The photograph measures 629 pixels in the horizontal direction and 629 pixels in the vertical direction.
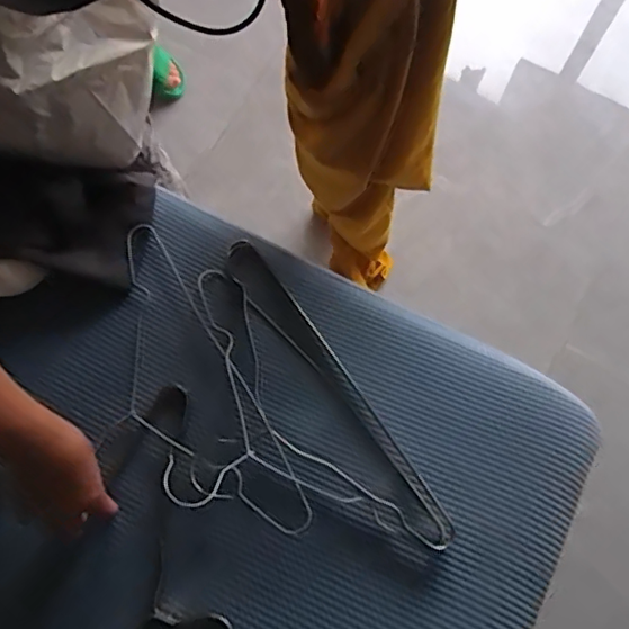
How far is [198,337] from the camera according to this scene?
0.73m

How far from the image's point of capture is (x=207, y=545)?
2.232ft

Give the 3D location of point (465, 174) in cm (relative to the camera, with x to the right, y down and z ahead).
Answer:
(31.6, -29.3, 128.1)

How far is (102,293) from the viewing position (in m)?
0.73

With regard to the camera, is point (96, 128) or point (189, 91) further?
point (189, 91)

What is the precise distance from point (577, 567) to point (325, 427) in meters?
0.68

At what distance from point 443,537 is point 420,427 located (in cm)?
11.5

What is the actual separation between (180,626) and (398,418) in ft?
0.99

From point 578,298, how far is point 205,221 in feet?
2.60

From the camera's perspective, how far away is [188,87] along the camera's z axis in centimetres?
130.5

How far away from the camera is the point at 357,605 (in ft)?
2.19

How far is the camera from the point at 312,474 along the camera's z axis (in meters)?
0.67

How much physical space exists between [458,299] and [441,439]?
0.58 metres

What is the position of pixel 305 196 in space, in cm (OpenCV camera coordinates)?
(-1.7, -23.8, 124.4)

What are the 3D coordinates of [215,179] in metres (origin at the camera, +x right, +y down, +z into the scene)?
(-0.199, -0.275, 1.264)

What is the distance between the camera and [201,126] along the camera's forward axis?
1.29 meters

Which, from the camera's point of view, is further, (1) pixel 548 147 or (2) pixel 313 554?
(1) pixel 548 147

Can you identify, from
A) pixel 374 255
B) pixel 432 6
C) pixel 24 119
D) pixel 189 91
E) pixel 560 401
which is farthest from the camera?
pixel 189 91

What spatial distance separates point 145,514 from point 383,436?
264 millimetres

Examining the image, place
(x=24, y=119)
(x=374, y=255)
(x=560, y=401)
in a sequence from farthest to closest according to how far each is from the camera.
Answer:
(x=374, y=255)
(x=560, y=401)
(x=24, y=119)

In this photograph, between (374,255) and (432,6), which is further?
(374,255)

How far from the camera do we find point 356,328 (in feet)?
2.42

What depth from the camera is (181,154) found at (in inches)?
50.28
